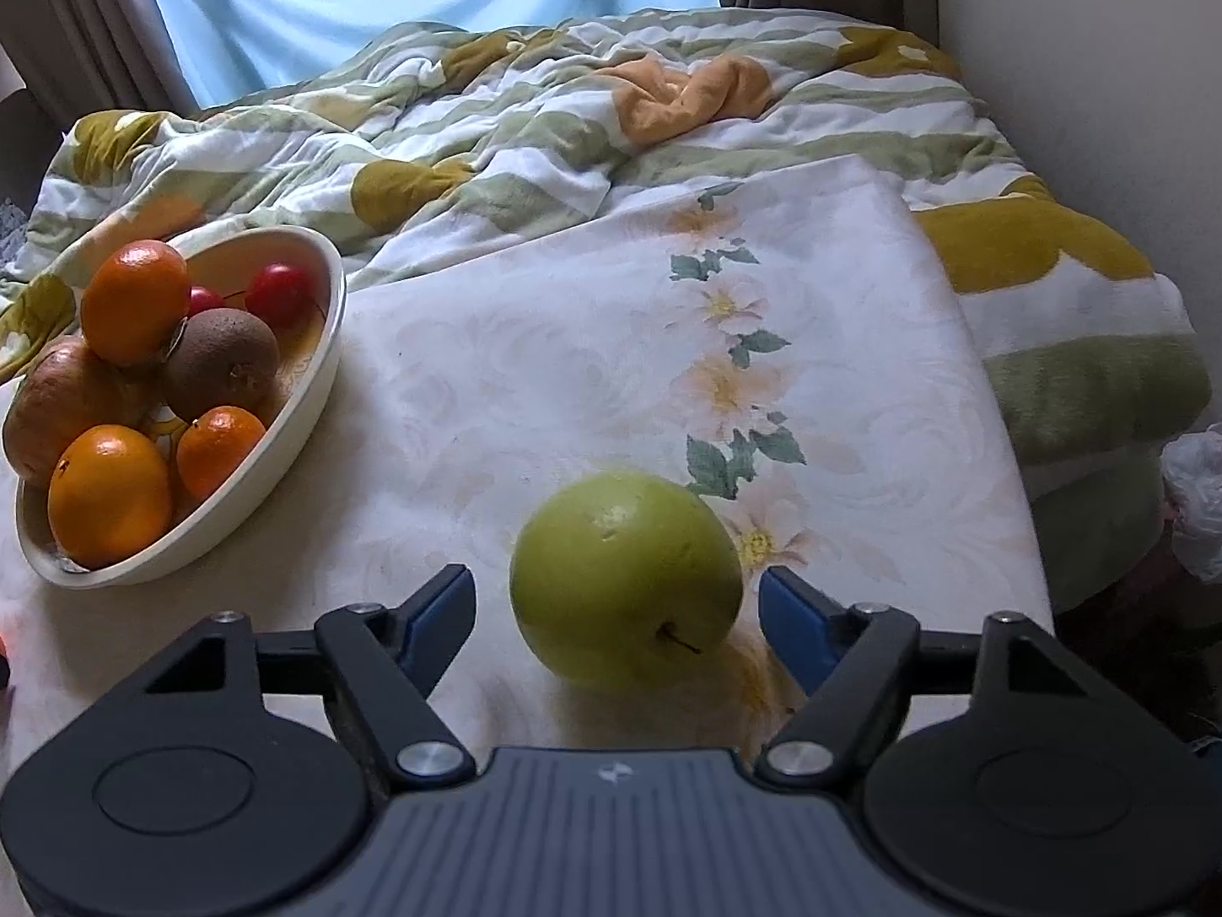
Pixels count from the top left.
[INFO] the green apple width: 0.046 m
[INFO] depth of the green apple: 0.112 m
